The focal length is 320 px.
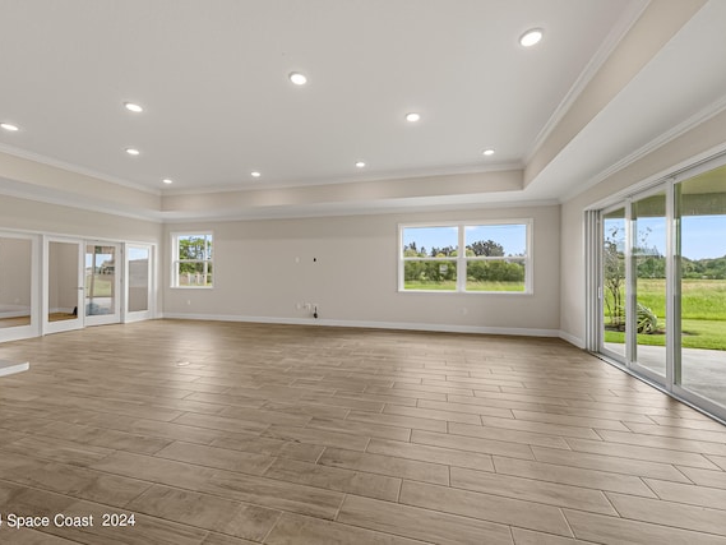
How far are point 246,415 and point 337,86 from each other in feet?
9.82

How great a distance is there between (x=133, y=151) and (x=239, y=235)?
3.08 metres

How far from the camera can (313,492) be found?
162 centimetres

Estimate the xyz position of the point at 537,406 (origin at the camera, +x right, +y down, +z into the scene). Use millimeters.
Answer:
(1505, 1151, 2711)

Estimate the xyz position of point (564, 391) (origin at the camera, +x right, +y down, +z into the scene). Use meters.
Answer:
(1.97, 1.16, 3.08)

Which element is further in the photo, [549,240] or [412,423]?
[549,240]

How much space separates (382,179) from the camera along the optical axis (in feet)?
18.7

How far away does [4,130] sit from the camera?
154 inches

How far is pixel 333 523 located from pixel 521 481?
1.03m

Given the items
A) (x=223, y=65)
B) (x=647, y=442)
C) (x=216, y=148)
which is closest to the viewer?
(x=647, y=442)

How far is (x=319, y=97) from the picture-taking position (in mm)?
3138

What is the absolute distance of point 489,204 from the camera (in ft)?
19.8

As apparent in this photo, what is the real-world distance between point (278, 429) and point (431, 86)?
10.6 feet

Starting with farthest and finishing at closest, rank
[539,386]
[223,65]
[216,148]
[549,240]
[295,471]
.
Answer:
1. [549,240]
2. [216,148]
3. [539,386]
4. [223,65]
5. [295,471]

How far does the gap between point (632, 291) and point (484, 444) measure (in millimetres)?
3131

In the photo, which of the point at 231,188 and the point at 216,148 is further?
the point at 231,188

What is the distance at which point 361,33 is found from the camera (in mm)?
2286

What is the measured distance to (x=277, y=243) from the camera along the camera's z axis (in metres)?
7.30

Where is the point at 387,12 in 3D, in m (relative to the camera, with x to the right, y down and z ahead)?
(0.16, -1.73, 2.09)

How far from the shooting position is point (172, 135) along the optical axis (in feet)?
13.4

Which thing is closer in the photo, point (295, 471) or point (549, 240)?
point (295, 471)

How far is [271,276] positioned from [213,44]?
537cm

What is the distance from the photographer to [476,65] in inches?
104
